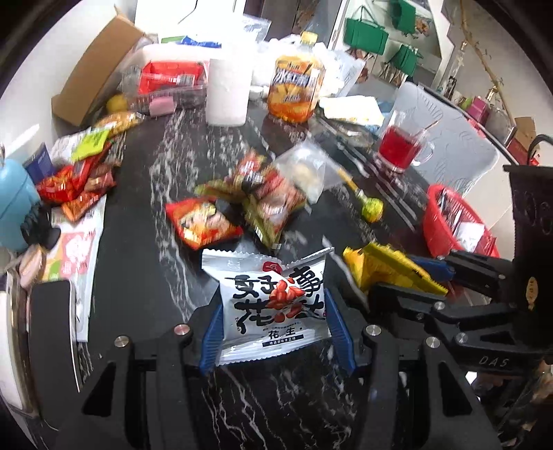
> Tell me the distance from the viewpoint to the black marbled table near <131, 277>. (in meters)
~0.149 m.
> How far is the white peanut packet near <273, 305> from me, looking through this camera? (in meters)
~0.099 m.
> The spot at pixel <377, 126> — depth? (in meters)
~0.468 m.
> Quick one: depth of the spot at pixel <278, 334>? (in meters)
~0.101 m.
